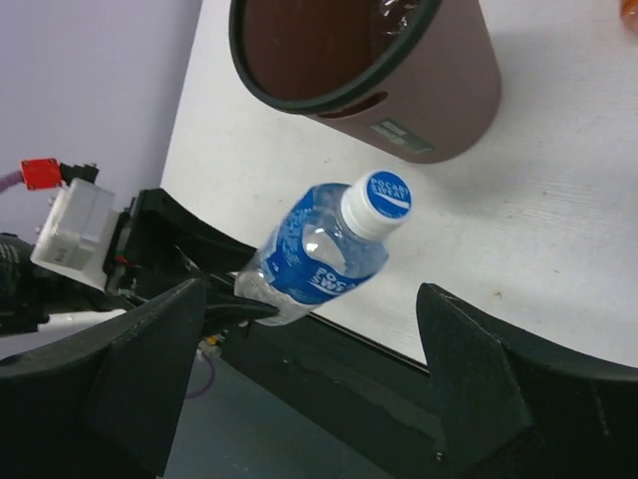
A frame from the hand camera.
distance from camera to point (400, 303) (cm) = 49
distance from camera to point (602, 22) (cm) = 39
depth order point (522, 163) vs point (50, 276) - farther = point (522, 163)
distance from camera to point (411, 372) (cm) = 47
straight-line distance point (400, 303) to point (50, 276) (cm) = 37
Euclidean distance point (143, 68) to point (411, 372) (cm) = 74
